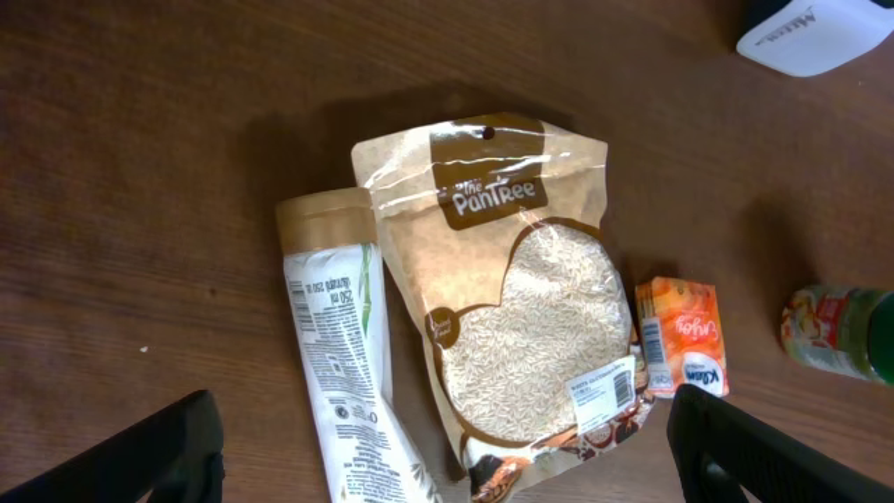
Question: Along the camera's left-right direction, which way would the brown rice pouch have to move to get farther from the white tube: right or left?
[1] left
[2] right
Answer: 2

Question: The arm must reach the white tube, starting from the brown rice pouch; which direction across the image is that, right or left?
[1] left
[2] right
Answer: 1

